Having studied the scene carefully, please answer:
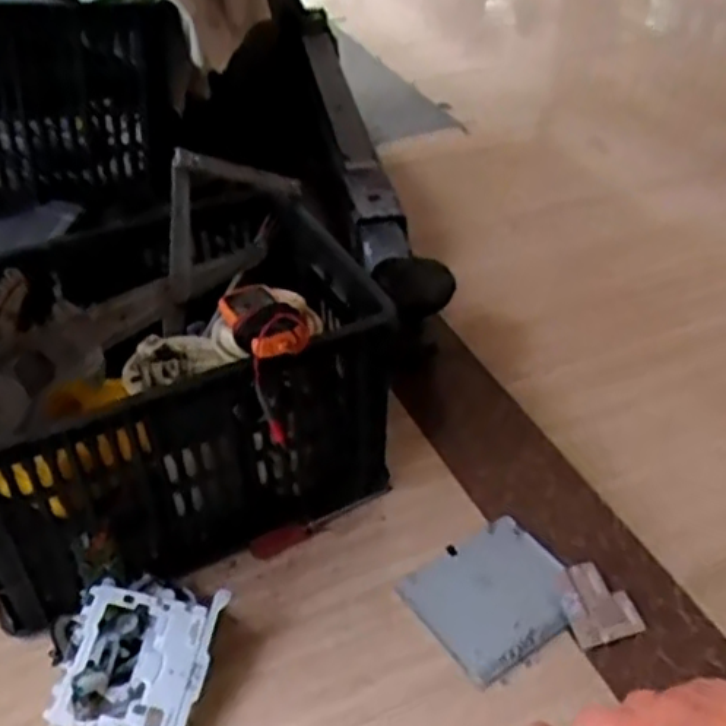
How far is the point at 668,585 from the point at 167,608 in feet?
1.868

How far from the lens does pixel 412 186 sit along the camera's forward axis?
1.710 m

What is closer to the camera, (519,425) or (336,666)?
(336,666)

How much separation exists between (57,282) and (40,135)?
20.4 centimetres

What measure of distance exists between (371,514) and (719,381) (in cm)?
61.1

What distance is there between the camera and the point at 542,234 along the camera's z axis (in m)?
1.552

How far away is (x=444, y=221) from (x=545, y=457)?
723 mm

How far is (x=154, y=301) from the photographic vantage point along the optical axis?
958 mm

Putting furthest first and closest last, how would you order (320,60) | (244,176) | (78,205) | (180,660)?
1. (320,60)
2. (78,205)
3. (244,176)
4. (180,660)

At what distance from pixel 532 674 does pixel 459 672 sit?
3.02 inches

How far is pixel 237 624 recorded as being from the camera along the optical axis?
93.9cm

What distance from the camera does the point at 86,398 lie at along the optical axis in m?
1.135

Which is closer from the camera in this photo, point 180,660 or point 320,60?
point 180,660

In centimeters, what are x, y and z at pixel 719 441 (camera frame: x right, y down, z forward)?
(51.4, 11.4, 120.8)

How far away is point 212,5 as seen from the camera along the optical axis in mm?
1296

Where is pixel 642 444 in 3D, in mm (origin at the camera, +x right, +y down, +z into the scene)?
(394, 115, 1183)

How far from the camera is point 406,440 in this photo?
1.145 metres

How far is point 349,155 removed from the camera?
1520 millimetres

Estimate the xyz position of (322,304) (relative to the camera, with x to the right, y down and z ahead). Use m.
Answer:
(-0.052, -0.075, 1.076)

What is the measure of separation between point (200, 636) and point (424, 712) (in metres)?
0.242

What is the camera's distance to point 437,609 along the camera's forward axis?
94.9 cm

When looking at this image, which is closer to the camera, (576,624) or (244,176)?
(576,624)

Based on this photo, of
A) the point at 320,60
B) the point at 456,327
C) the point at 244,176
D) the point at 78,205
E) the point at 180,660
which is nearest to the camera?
the point at 180,660
